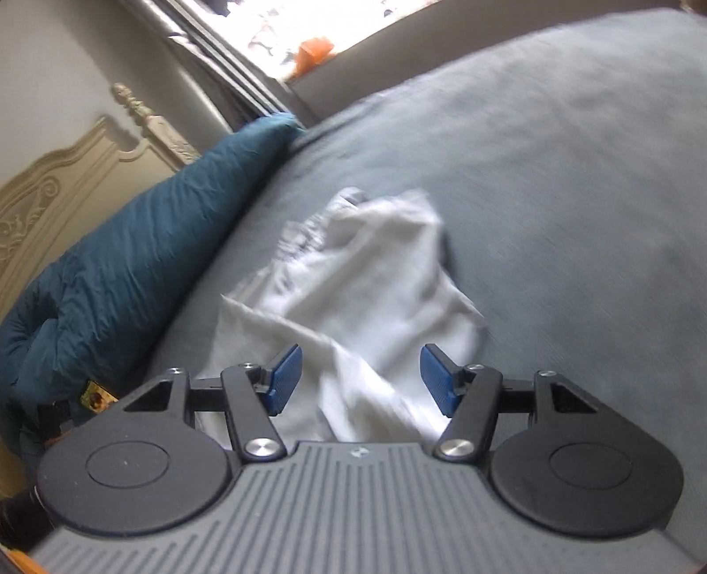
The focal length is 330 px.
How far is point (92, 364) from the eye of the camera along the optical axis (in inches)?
21.86

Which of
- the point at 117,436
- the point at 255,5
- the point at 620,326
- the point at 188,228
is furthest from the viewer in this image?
the point at 255,5

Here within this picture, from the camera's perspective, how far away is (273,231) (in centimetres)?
61.7

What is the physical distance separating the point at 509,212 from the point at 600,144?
5.25 inches

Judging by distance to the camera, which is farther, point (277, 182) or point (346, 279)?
point (277, 182)

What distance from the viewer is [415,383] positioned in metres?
0.22

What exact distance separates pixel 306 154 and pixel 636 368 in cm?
84.5

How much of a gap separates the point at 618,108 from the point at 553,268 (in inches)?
9.69

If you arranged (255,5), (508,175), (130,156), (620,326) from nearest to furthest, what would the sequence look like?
(620,326) → (508,175) → (130,156) → (255,5)

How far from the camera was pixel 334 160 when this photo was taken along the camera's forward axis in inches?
25.98

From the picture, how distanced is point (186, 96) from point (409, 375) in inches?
70.33

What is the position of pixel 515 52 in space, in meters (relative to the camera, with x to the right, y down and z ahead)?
(0.317, -0.466, 0.508)

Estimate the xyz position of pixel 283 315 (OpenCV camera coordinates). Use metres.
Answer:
(-0.089, 0.042, 0.367)

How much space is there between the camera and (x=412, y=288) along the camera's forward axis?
0.28 meters

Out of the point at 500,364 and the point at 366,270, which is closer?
the point at 500,364

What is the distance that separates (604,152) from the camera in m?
0.24

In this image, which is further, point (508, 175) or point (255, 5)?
point (255, 5)

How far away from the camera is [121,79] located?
3.514 ft

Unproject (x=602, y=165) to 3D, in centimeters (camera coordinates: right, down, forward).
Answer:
(22.8, -10.6, 23.7)

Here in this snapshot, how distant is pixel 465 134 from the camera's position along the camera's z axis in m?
0.42

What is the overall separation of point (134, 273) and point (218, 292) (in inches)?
10.41

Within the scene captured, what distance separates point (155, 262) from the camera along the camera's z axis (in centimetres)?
67.5

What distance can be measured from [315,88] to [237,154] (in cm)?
92.4
